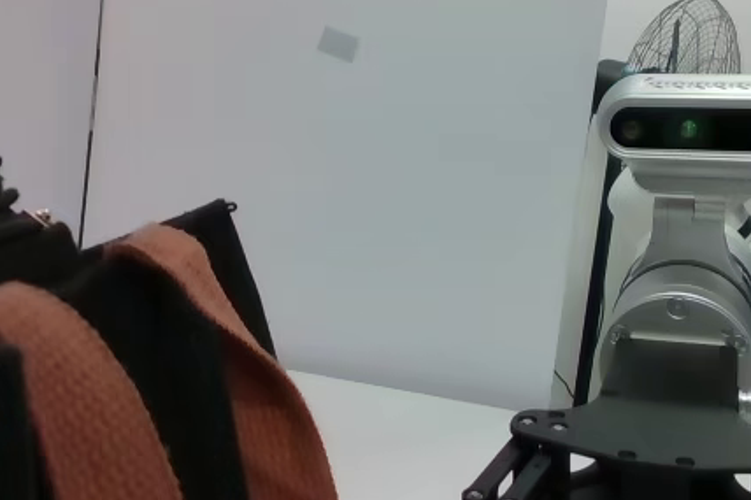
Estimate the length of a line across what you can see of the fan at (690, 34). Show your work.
Actual size ≈ 18.4 cm
Endpoints: (643, 34), (736, 34)
Apparent size = 736 − 643 = 93 px
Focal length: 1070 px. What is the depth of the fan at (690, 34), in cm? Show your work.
Depth = focal length × actual size ÷ apparent size = 1070 × 18.4 ÷ 93 = 211.7 cm
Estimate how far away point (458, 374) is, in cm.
85.2
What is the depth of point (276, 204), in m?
0.853
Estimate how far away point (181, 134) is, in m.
0.857
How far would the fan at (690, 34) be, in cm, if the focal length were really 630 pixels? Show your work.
Depth = focal length × actual size ÷ apparent size = 630 × 18.4 ÷ 93 = 124.6 cm
